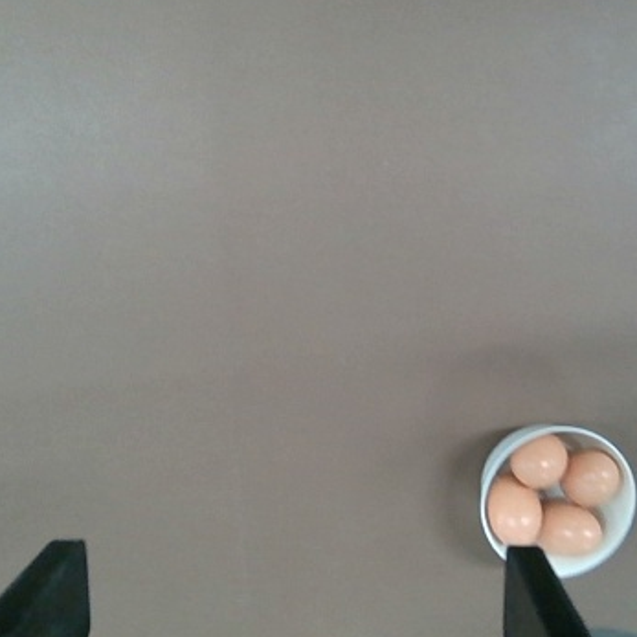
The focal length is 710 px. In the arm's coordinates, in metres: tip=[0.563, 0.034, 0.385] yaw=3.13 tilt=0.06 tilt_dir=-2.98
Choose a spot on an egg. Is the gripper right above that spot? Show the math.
Egg: pixel (538, 463)
Going straight down, the gripper lands at: (302, 327)
Offset right in the picture ≈ 0.172 m
Offset up in the picture ≈ -0.099 m
Picture right, in the arm's axes = (cos(yaw), sin(yaw)) = (cos(3.13), sin(3.13)) = (-1.000, 0.012)
Picture up, in the arm's axes = (-sin(yaw), cos(yaw)) = (-0.012, -1.000)
Move = offset right × picture right + offset up × picture up = 0.172 × (-1.000, 0.012) + (-0.099) × (-0.012, -1.000) = (-0.171, 0.101) m
Goal = tip + move = (0.563, 0.034) + (-0.171, 0.101) = (0.392, 0.135) m
Distance to move = √((-0.171)² + 0.101²) = 0.199 m
Lined up (within 0.02 m)? 0.199 ≥ 0.02, so no
